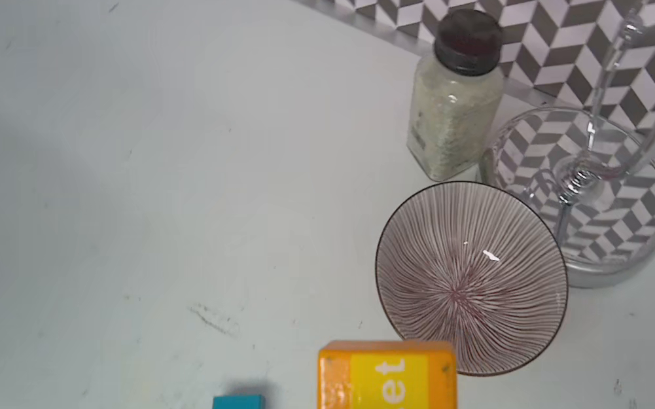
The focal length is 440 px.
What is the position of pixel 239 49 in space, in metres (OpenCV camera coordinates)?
(-0.080, -0.139, 0.436)

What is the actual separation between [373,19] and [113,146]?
26.1cm

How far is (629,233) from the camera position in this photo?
0.949 ft

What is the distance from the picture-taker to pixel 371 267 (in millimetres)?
315

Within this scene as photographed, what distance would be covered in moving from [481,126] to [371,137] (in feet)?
0.34

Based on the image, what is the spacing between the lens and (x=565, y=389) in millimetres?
265

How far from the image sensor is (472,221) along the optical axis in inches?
10.82

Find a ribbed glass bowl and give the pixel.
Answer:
(470, 279)

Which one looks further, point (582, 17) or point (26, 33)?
point (26, 33)

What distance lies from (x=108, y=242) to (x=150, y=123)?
0.348ft

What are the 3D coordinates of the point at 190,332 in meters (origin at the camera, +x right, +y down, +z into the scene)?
(-0.089, 0.082, 0.306)

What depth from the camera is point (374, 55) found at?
0.42 m

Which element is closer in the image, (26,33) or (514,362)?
(514,362)

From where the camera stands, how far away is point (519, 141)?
0.34 m

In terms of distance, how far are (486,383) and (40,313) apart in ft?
0.99

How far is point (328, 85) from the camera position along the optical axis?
40.5cm

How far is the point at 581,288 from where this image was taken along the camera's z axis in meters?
0.29

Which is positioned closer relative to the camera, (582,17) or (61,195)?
(582,17)
